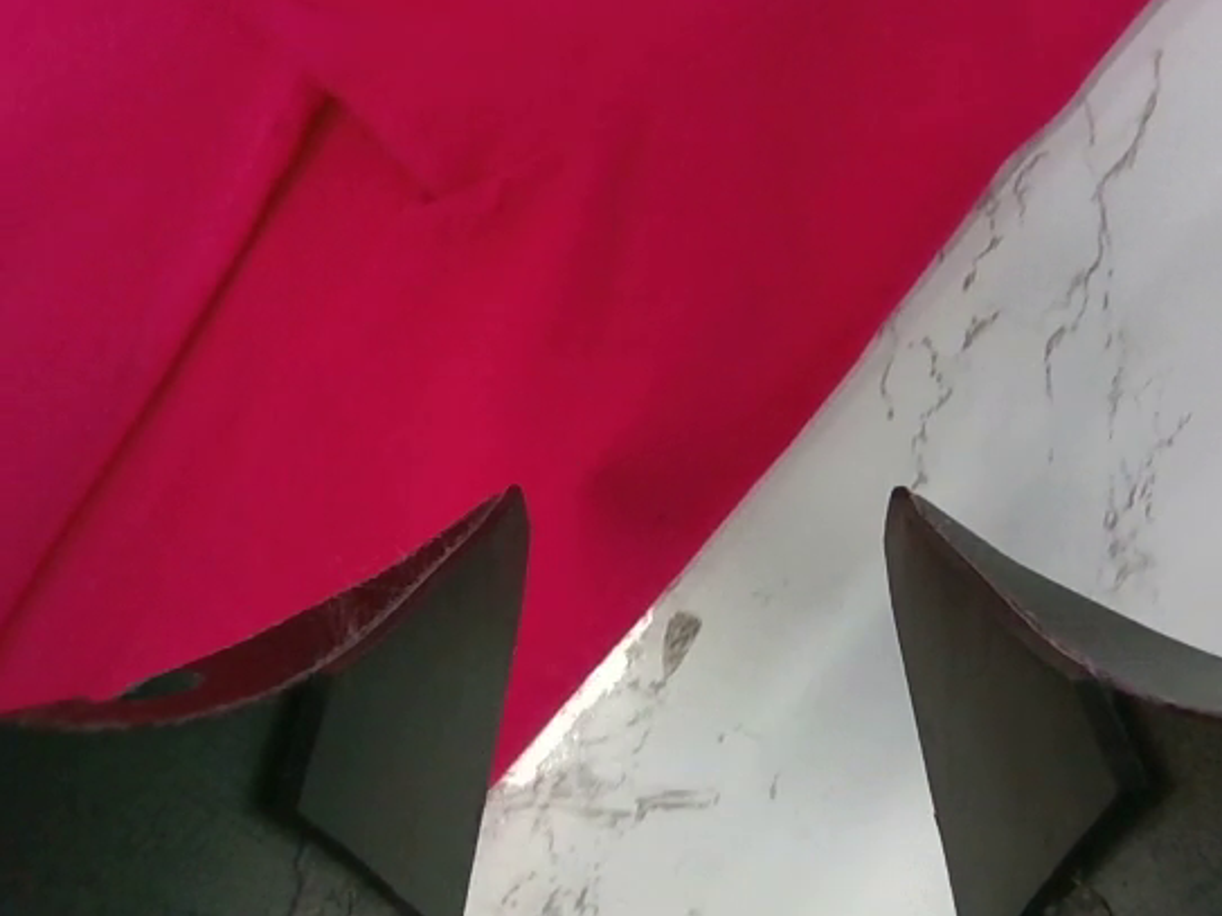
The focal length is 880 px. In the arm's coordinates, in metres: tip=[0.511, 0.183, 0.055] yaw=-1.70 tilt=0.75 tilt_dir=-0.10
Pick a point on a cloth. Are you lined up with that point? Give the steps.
Cloth: at (653, 118)
Going straight down, the gripper lands at: (710, 477)
Offset right in the image ≈ -0.010 m
Offset up in the image ≈ 0.072 m
Image right, in the arm's axes = (cos(yaw), sin(yaw)) = (cos(-1.70), sin(-1.70)) = (-0.129, -0.992)
Image up, in the arm's axes = (-sin(yaw), cos(yaw)) = (0.992, -0.129)
Move = offset right · image right + offset up · image up = -0.010 · (-0.129, -0.992) + 0.072 · (0.992, -0.129) = (0.073, 0.001) m
New position = tip + move = (0.511, 0.183) + (0.073, 0.001) = (0.584, 0.184) m
Length of the move = √(0.073² + 0.001²) = 0.073 m
Lined up (within 0.02 m)? 0.073 ≥ 0.02, so no
